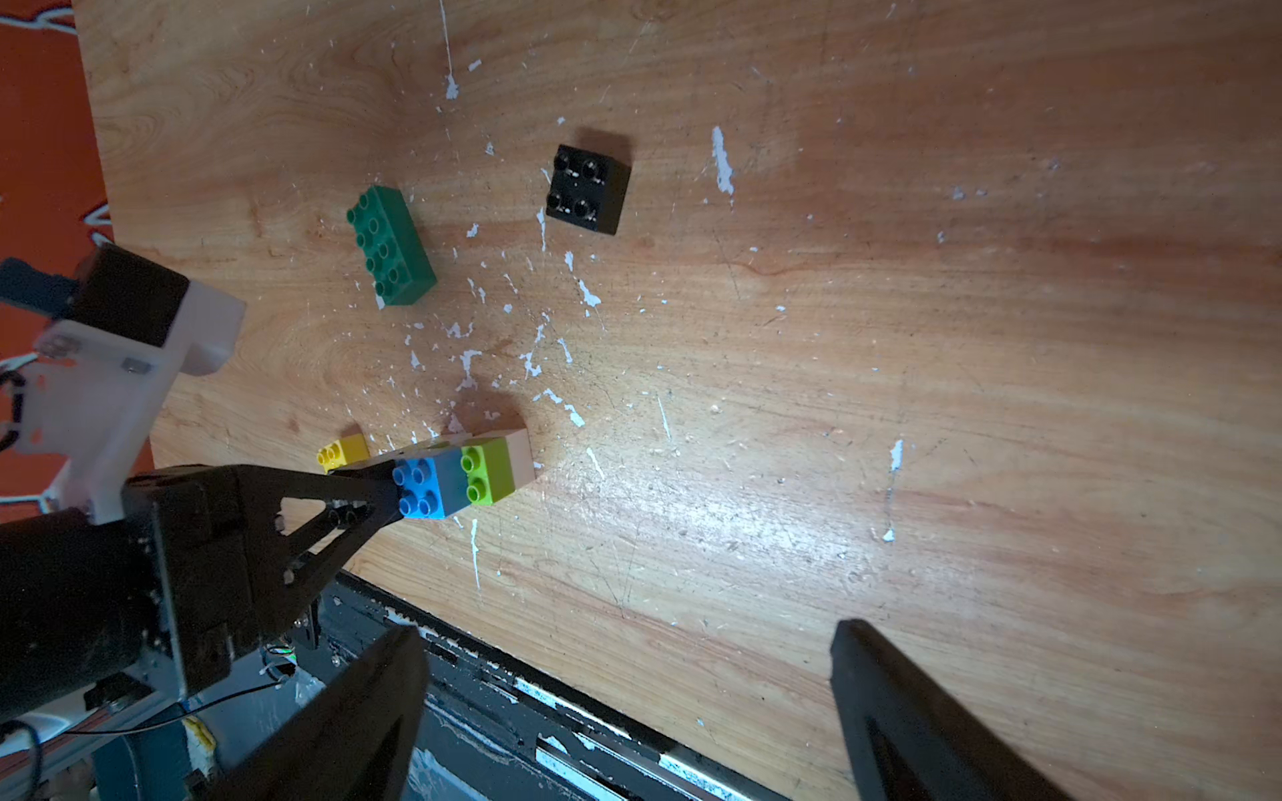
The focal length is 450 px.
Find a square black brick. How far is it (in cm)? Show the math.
Position in the image: (589, 179)
Endpoints: (551, 180), (623, 199)
Span in pixels = sqrt((623 - 551)^2 + (199 - 180)^2) = 74 px
Real span: about 3.6 cm
Distance = focal length * real span / span in pixels = 450 * 3.6 / 74 = 21.9 cm
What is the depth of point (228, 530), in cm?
17.0
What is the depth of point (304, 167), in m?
0.344
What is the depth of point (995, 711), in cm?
18.4
